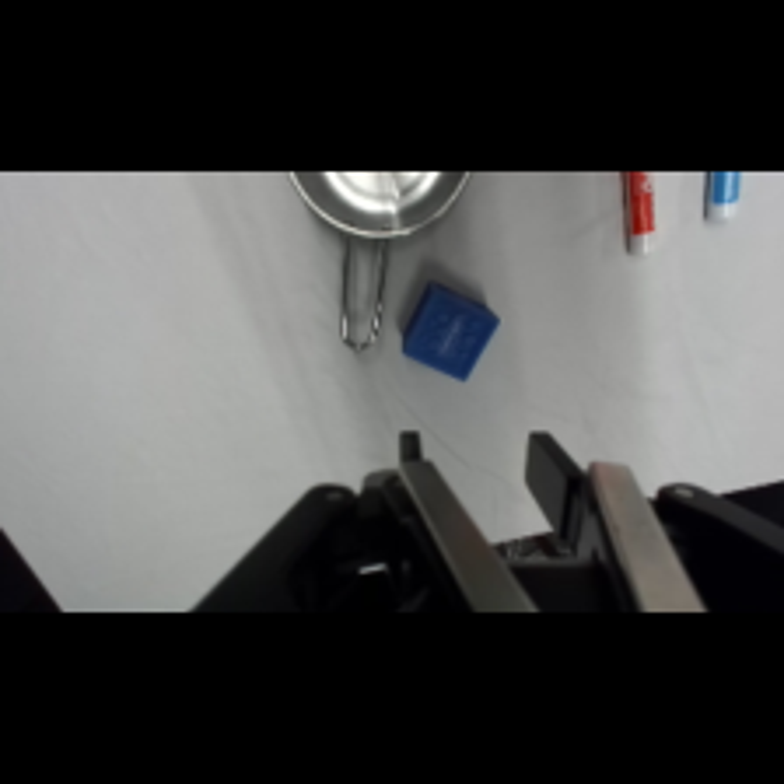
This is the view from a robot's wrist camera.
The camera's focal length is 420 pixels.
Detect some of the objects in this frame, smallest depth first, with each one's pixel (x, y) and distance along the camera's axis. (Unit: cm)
- red marker: [642, 194], 31.9 cm
- blue box: [449, 334], 32.5 cm
- metal pan: [383, 208], 33.5 cm

